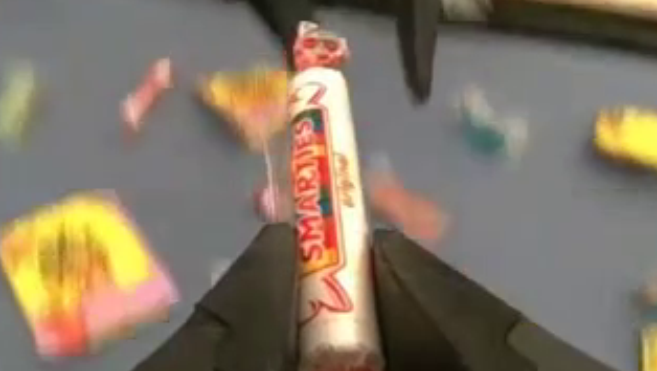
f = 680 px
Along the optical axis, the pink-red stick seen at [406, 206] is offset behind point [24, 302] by 93 mm.
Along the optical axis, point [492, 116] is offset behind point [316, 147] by 404 mm.
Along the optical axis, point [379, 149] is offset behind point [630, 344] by 78 mm.
